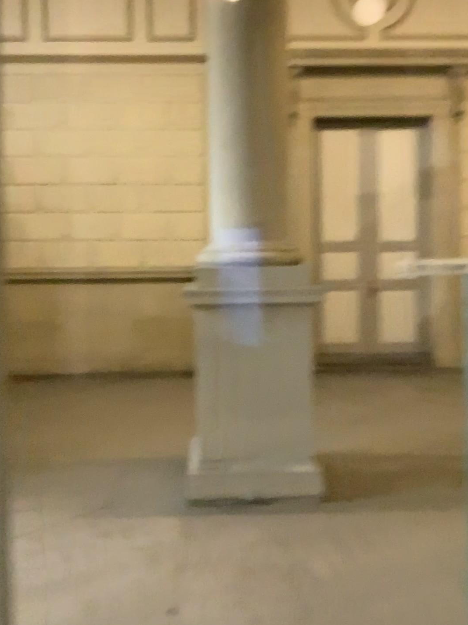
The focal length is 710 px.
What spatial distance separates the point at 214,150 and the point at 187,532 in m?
2.30

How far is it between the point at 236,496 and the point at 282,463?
0.35 metres

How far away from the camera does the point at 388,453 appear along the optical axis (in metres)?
4.99

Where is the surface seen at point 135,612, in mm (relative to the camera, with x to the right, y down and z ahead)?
(-426, 1285, 3134)

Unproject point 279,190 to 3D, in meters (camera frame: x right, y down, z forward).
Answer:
(0.29, -0.78, 4.52)

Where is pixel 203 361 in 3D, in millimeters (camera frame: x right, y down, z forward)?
(-187, 306, 4453)

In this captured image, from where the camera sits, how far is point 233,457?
14.7 feet

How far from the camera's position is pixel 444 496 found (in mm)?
4399

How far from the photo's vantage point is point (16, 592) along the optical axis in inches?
129

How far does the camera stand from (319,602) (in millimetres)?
3194

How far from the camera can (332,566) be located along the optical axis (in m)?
3.54

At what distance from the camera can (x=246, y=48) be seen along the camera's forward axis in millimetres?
4408

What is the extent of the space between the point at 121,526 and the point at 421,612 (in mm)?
1728

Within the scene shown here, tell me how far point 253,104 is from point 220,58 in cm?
36

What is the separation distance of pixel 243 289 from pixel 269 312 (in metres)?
0.22

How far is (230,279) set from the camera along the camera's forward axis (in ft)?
14.4

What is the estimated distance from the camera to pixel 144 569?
3.53 meters
